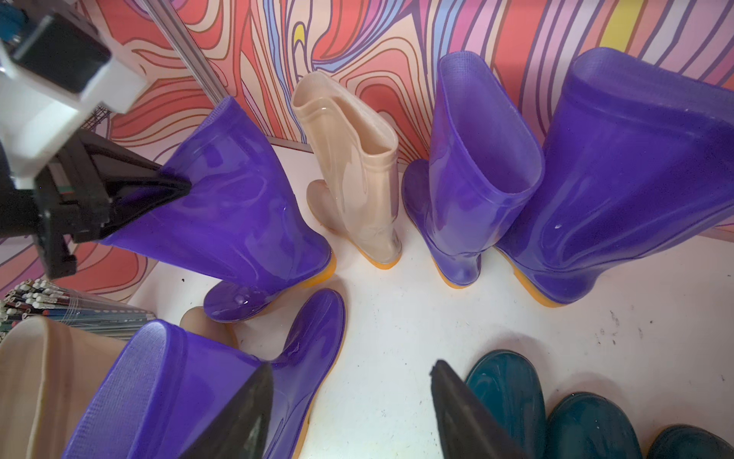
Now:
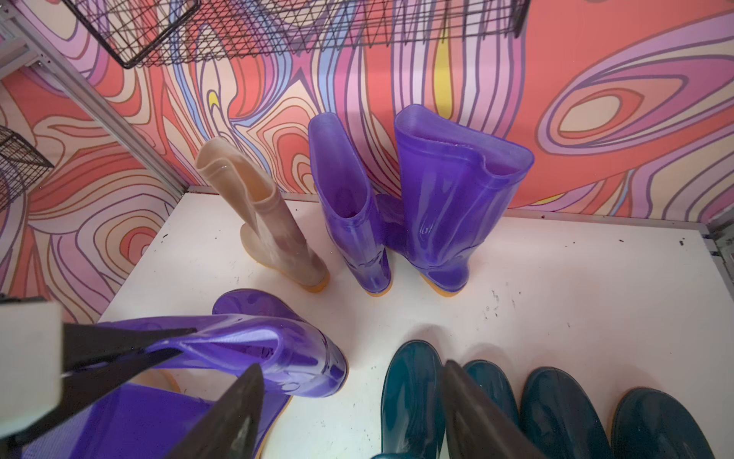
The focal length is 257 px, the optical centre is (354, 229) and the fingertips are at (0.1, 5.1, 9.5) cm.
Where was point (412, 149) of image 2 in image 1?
[595, 111]
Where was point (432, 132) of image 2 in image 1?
[638, 88]
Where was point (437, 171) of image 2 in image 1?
[627, 147]
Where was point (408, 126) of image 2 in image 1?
[593, 77]
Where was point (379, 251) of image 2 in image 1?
[495, 240]
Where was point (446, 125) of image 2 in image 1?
[667, 80]
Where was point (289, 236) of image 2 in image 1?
[385, 204]
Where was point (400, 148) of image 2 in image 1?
[564, 109]
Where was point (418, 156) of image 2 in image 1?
[601, 122]
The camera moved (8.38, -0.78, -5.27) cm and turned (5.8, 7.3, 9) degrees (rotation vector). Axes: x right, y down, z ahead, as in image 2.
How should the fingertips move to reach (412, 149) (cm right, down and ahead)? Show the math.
Match in image 1: (595, 111)
Lens distortion: small
With the camera's turn undone = (595, 111) rotated by (-5.8, -7.3, -9) degrees = (516, 122)
Disparity in x = 516 - 412 = 104 px
Pixels from centre = 516 - 354 = 162 px
Depth = (focal length * move right - pixels from centre * move ahead) / disparity = (257 * 8.38 - 162 * (-5.27)) / 104 = (2153.66 - (-853.74)) / 104 = 3007.4 / 104 = 28.9 cm
Right of the camera ~ 6.6 cm
Down from the camera ~ -8.3 cm
Offset = (right, down, depth) - fingertips = (6.6, -8.3, 28.9) - (0.1, 5.1, 9.5) = (6.5, -13.4, 19.4) cm
If I closed now, would that point be between the fingertips? no
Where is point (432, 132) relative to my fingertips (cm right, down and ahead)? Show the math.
Match in image 1: (638, 88)
Lens distortion: small
With the camera's turn undone = (638, 88) rotated by (-5.8, -7.3, -9) degrees = (544, 100)
Disparity in x = 544 - 432 = 112 px
Pixels from centre = 544 - 354 = 190 px
Depth = (focal length * move right - pixels from centre * move ahead) / disparity = (257 * 8.38 - 190 * (-5.27)) / 112 = (2153.66 - (-1001.3)) / 112 = 3154.96 / 112 = 28.2 cm
Right of the camera ~ 8.6 cm
Down from the camera ~ -9.9 cm
Offset = (right, down, depth) - fingertips = (8.6, -9.9, 28.2) - (0.1, 5.1, 9.5) = (8.5, -15.0, 18.7) cm
If I closed now, would that point be between the fingertips? no
